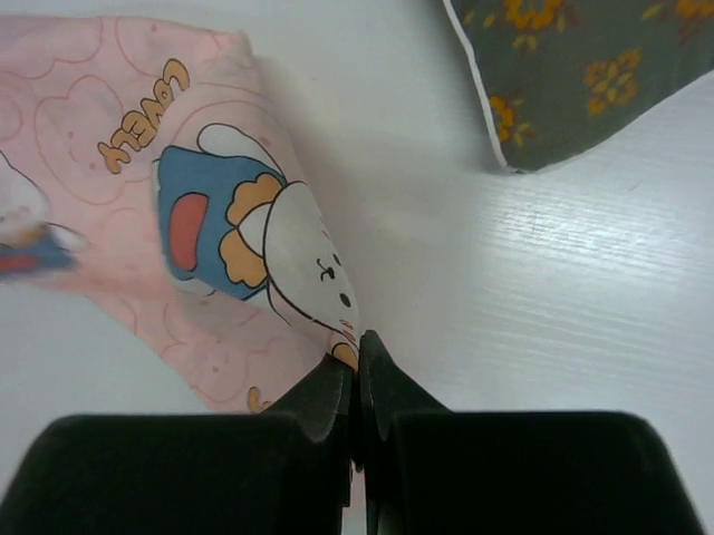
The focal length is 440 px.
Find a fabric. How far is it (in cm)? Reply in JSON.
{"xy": [129, 203], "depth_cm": 26.2}
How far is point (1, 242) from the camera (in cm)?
28.0
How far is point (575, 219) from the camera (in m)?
0.23
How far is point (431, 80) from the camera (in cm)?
23.6
